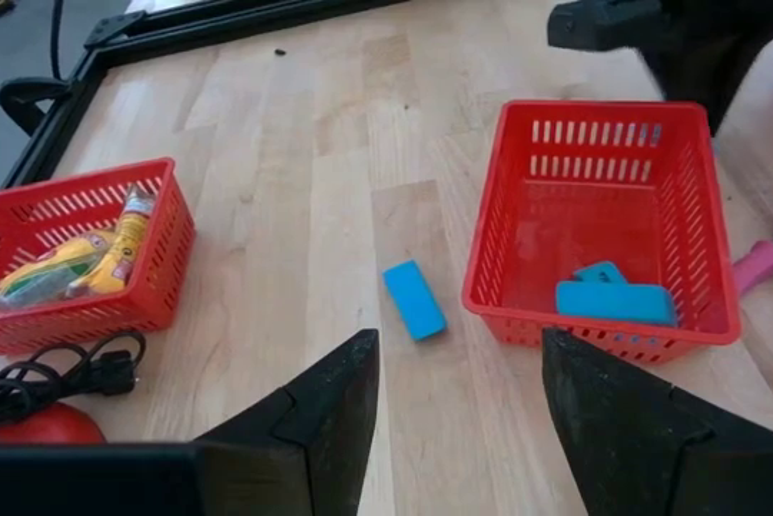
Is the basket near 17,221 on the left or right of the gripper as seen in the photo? left
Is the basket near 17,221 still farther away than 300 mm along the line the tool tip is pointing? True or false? false
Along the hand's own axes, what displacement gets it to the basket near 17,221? left: 300 mm, then down: 29 mm, then forward: 226 mm
